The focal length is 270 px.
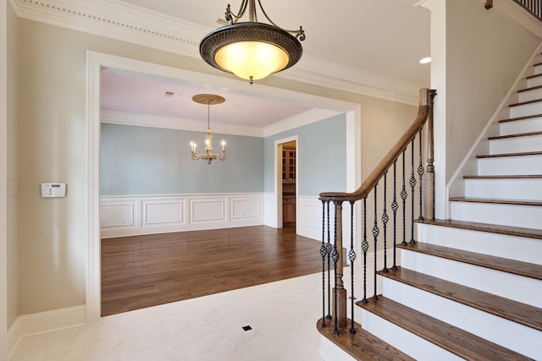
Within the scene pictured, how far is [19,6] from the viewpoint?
2.12 metres

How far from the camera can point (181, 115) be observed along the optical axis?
611cm

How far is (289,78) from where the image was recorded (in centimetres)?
334

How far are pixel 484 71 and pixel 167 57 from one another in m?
3.03

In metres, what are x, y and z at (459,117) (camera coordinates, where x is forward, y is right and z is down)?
(2.31, 1.60, -0.53)

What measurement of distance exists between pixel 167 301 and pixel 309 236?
3.71 meters

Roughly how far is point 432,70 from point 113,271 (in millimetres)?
4322

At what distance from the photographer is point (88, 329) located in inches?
89.0

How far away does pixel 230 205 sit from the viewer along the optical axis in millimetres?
7203

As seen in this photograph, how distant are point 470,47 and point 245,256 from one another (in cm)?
383

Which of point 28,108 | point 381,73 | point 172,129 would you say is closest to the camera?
point 28,108

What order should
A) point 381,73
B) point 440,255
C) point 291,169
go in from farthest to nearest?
point 291,169 > point 381,73 > point 440,255

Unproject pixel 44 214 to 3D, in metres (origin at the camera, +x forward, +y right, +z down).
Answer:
(2.22, -1.84, 0.28)

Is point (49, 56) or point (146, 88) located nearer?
point (49, 56)

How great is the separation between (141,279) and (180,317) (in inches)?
48.7

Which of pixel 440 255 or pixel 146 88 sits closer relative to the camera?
pixel 440 255

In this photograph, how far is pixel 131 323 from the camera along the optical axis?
2.34 m

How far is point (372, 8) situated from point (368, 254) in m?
3.09

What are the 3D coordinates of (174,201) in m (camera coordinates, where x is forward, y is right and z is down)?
(6.51, -2.32, 0.51)

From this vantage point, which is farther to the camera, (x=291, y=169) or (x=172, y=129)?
(x=291, y=169)

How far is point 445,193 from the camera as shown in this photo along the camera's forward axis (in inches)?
86.0

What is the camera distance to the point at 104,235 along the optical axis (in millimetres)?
5801

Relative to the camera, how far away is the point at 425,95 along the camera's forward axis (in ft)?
7.45
